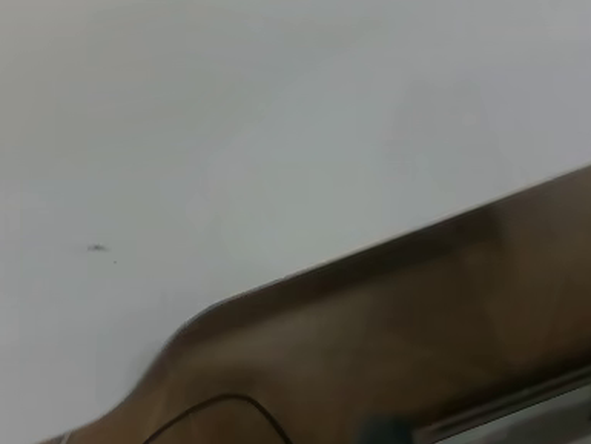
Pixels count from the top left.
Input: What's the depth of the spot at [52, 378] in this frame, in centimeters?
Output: 34.2 cm.
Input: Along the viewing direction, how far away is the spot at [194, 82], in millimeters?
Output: 365 mm.
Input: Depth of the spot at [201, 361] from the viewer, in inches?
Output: 44.5 in.
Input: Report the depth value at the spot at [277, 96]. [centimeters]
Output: 36.6 cm.
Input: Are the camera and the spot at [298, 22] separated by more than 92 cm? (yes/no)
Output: No.
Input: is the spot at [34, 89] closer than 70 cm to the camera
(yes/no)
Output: Yes.
